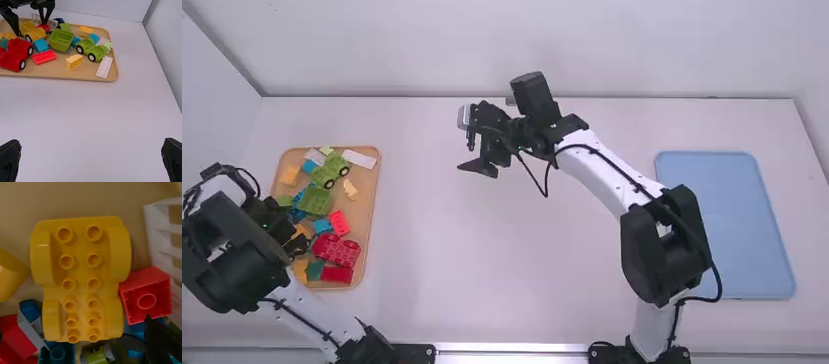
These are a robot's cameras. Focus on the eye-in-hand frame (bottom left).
### Give the sideways, vertical and forward/back distances from the fingertips to the red block located at [146, 297].
(A) left by 5.4 centimetres, up by 1.0 centimetres, forward by 1.9 centimetres (B) right by 5.4 centimetres, up by 1.0 centimetres, forward by 1.9 centimetres
(B)

